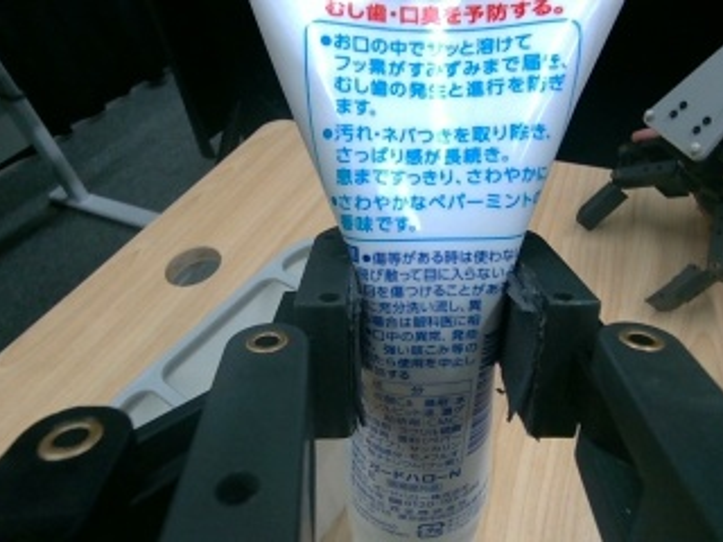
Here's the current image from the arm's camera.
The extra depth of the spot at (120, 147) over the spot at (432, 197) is 71 inches.
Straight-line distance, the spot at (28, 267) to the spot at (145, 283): 50 inches.
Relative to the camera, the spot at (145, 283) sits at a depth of 17 inches.
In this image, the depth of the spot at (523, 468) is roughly 11 inches.
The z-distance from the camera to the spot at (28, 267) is 57 inches.
